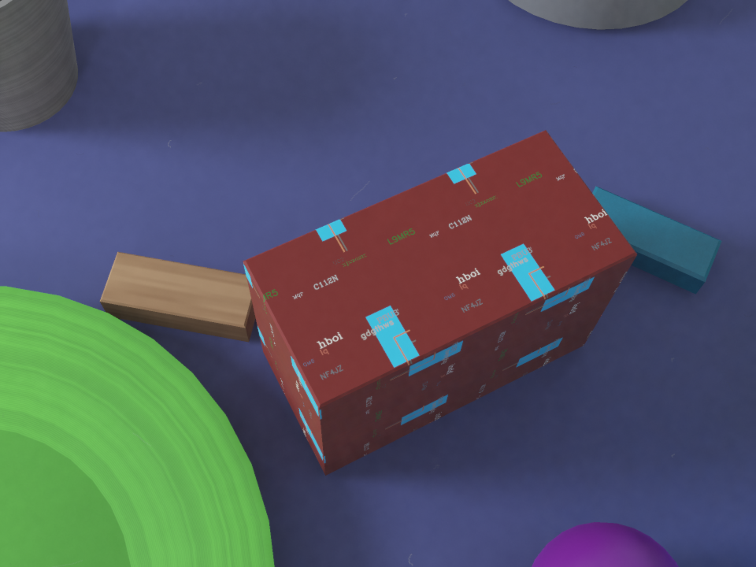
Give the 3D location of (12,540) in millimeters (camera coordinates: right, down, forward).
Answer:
(-139, 98, 345)

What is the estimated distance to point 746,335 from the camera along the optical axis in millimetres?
396

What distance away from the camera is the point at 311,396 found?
29.5 centimetres

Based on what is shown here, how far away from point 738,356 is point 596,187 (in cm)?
9.6

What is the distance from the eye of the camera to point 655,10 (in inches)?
18.27

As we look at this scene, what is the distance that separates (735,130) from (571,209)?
0.554 ft

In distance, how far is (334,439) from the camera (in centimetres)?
32.6

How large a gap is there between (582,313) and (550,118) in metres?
0.135

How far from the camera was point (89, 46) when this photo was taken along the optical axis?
0.459 m

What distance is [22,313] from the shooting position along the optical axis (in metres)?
0.370

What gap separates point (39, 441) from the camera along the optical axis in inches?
14.27

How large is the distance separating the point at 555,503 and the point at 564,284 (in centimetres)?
10.0

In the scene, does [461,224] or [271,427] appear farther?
[271,427]

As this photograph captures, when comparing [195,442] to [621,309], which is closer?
[195,442]

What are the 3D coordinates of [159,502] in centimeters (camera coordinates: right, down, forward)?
(-8.4, 8.4, 34.8)

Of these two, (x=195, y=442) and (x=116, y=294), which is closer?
(x=195, y=442)

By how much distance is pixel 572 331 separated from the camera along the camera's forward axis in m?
0.363
